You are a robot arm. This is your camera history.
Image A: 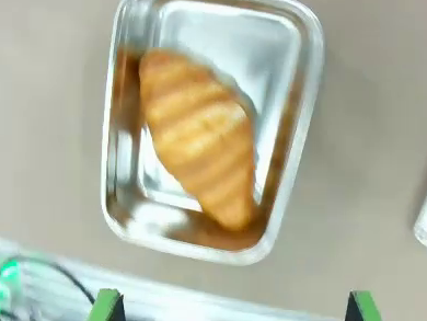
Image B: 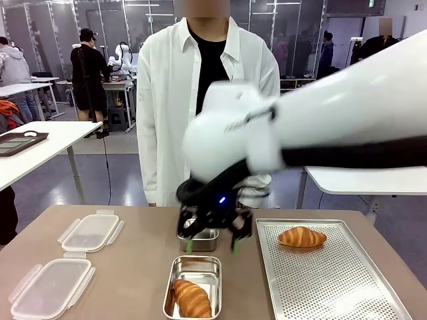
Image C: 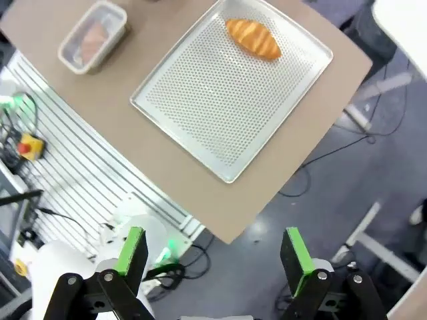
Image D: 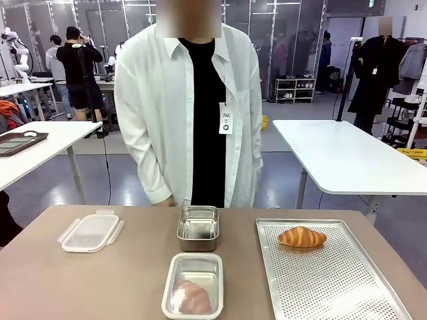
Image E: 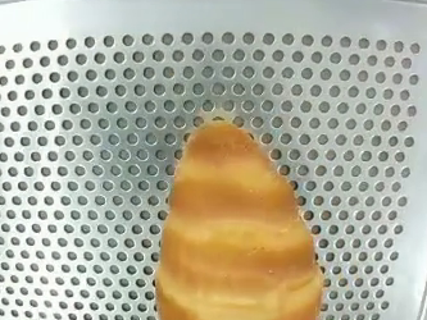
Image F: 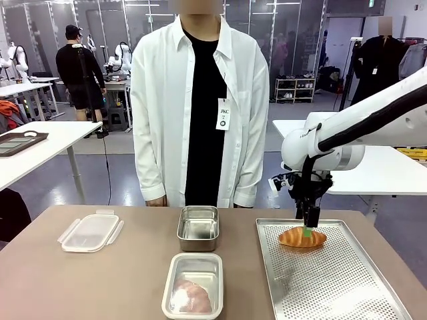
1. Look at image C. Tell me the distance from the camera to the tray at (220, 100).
0.534 m.
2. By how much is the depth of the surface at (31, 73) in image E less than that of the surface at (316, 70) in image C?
0.324 m.
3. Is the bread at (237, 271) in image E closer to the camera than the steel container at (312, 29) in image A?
Yes.
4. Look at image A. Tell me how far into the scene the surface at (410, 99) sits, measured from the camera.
0.272 m.
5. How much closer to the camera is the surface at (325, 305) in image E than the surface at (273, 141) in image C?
0.315 m.
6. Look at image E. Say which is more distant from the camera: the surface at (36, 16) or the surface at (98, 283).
The surface at (98, 283).
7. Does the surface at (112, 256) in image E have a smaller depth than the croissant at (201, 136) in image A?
Yes.
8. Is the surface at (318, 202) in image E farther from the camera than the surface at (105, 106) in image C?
No.
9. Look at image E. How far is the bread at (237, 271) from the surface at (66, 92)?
0.105 m.
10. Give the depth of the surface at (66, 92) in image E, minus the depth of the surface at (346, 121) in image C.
-1.181 m.
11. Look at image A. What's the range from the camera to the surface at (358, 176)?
0.303 m.
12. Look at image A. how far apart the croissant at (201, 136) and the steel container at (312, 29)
0.100 m.
